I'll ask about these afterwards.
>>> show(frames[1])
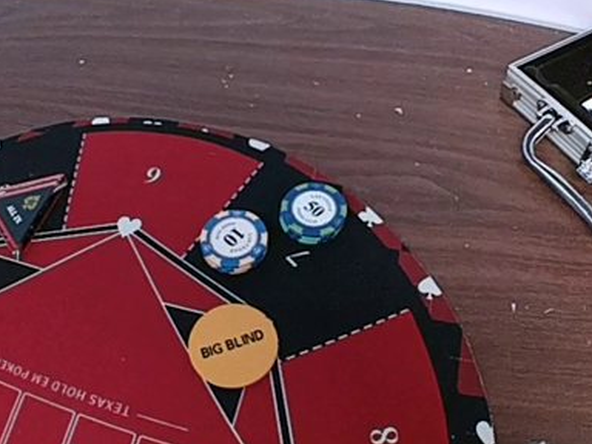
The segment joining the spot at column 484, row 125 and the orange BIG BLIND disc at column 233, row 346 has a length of 24.9cm.
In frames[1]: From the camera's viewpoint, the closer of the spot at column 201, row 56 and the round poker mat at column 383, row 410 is the round poker mat at column 383, row 410.
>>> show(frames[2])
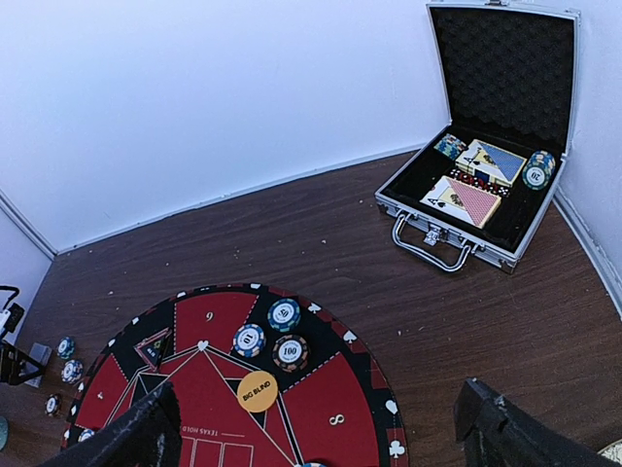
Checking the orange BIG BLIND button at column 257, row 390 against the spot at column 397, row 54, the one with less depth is the orange BIG BLIND button at column 257, row 390.
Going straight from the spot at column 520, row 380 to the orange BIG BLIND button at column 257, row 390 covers 27.0cm.
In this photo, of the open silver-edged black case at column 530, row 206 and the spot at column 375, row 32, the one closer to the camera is the open silver-edged black case at column 530, row 206.
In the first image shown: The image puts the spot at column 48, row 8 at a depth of 49.0cm.
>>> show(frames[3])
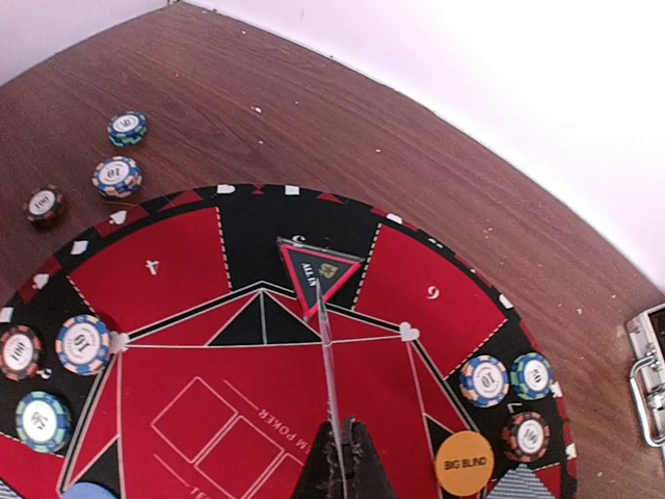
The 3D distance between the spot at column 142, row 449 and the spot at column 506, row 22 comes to 53.0cm.
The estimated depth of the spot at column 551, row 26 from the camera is 30.1cm.
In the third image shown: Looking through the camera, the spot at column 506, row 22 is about 32.8cm away.
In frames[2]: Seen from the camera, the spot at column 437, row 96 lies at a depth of 48.7cm.
